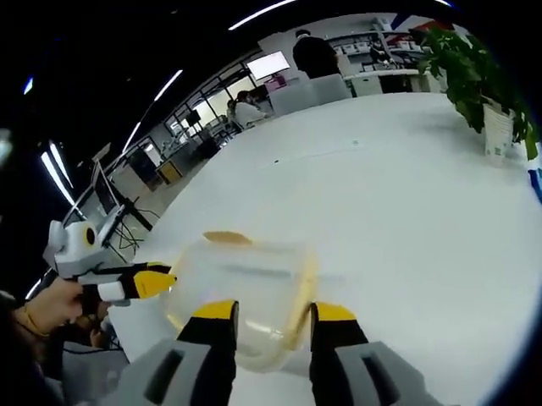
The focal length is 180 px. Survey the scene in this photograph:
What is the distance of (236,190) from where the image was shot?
435 millimetres

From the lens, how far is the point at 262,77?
2.137m

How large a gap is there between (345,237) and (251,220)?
6.77 inches

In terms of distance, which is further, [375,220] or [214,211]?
[214,211]

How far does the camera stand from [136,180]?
460.2cm

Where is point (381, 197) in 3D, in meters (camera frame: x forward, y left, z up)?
(0.220, -0.157, 0.029)

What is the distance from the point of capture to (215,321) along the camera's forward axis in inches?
3.05

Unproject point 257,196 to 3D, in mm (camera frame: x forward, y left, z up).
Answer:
(368, 30, 43)

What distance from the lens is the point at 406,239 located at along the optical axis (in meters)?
0.161

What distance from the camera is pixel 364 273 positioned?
0.164m

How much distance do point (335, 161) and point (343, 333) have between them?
330 mm

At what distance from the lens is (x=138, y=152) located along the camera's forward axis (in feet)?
14.853

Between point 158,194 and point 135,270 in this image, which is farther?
point 158,194

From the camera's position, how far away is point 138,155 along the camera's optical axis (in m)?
4.550

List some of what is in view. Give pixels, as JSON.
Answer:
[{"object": "container", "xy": [246, 296]}, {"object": "latch", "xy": [305, 291]}]

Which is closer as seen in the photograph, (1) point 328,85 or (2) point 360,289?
(2) point 360,289

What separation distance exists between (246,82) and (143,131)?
12.669 ft

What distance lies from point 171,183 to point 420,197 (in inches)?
212.74
